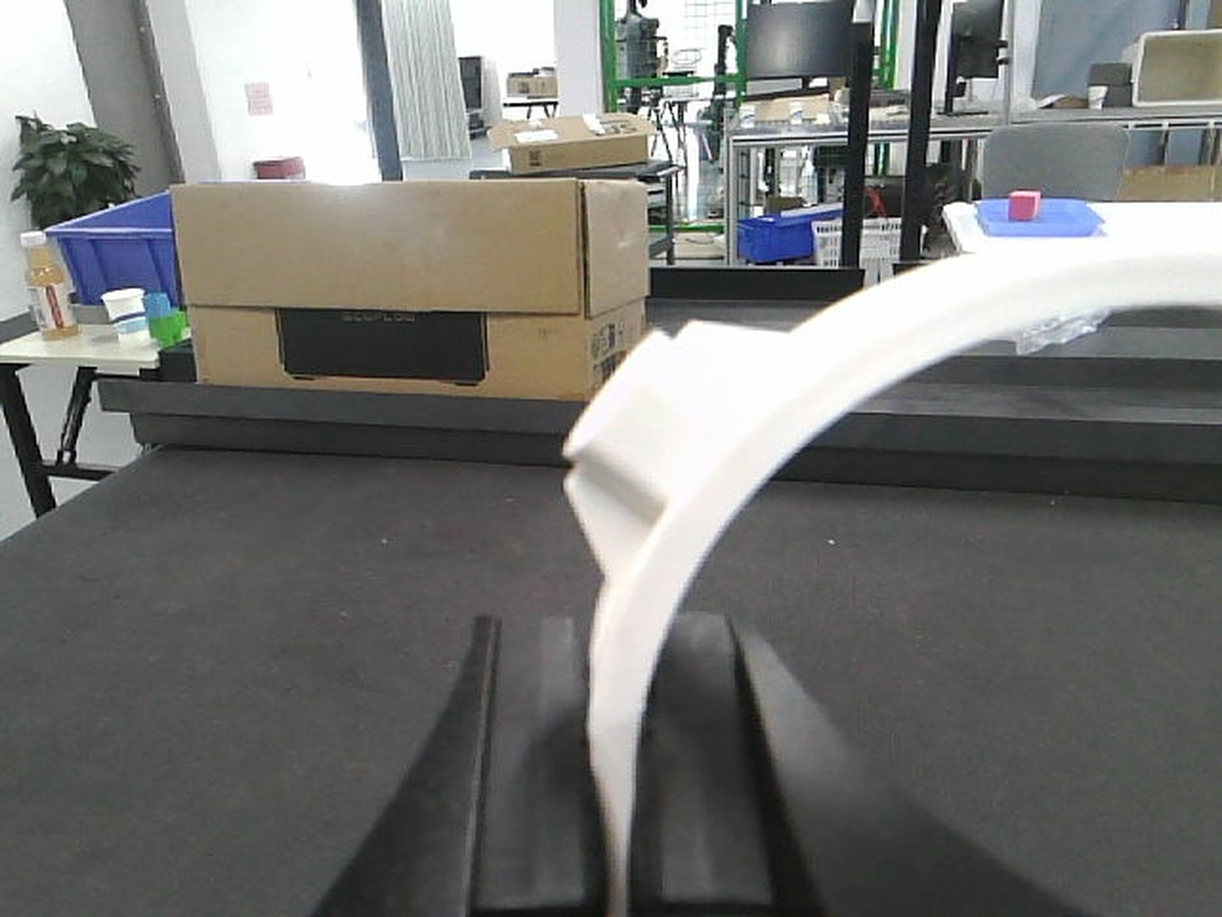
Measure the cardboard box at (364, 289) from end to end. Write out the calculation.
Actual size ≈ 51.6 cm
Endpoints: (184, 289), (646, 289)
Size in pixels = 646 − 184 = 462 px
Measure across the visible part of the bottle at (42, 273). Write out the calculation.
Actual size ≈ 18.9 cm
Endpoints: (32, 231), (59, 336)
Size in pixels = √((59 − 32)² + (336 − 231)²) = 108 px
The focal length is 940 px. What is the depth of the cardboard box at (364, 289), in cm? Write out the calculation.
Depth = focal length × actual size ÷ size in pixels = 940 × 51.6 ÷ 462 = 105.0 cm
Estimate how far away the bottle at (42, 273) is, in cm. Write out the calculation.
Depth = focal length × actual size ÷ size in pixels = 940 × 18.9 ÷ 108 = 164.5 cm
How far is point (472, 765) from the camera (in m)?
0.082
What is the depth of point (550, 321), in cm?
96.4
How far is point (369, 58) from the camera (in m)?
1.895
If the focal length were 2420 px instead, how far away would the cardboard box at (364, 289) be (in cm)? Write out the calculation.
Depth = focal length × actual size ÷ size in pixels = 2420 × 51.6 ÷ 462 = 270.3 cm
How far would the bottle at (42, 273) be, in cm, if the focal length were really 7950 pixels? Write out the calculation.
Depth = focal length × actual size ÷ size in pixels = 7950 × 18.9 ÷ 108 = 1391.2 cm
